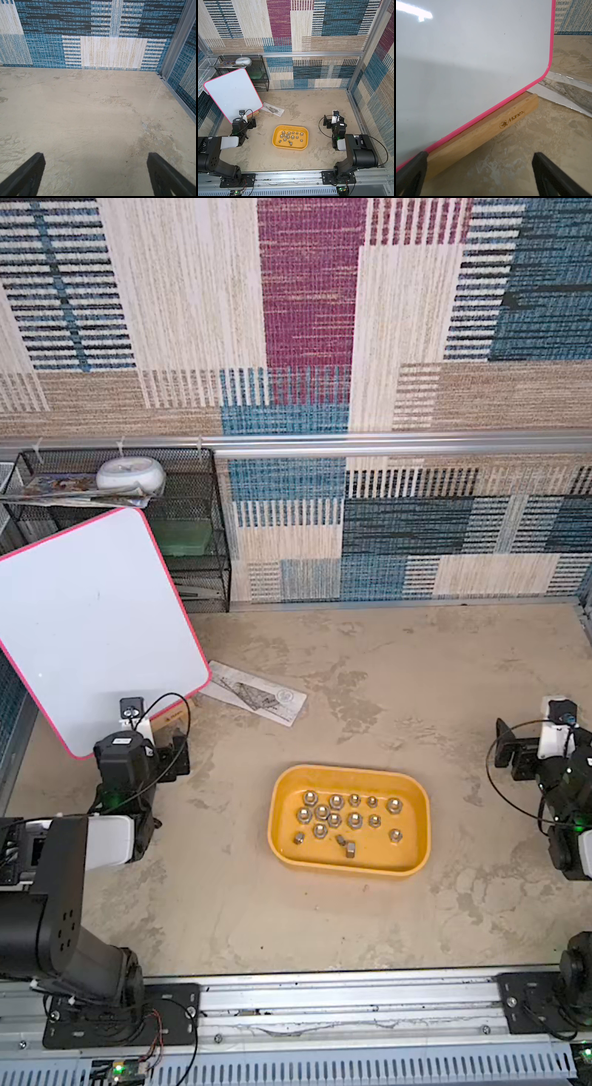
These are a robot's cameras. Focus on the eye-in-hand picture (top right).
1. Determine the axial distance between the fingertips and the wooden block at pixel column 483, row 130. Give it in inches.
0.9 inches
